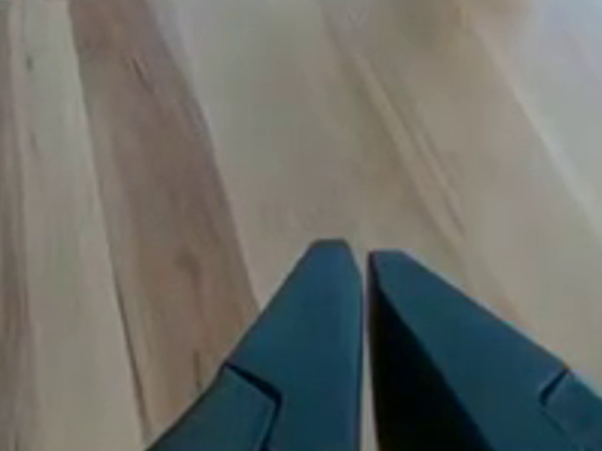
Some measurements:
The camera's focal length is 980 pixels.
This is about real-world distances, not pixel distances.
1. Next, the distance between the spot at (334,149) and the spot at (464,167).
5.2 centimeters.
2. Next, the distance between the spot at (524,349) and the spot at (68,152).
29.8 centimeters.
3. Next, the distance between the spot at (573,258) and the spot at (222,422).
31.5 centimeters.
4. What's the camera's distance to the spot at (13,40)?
39.0 centimeters.
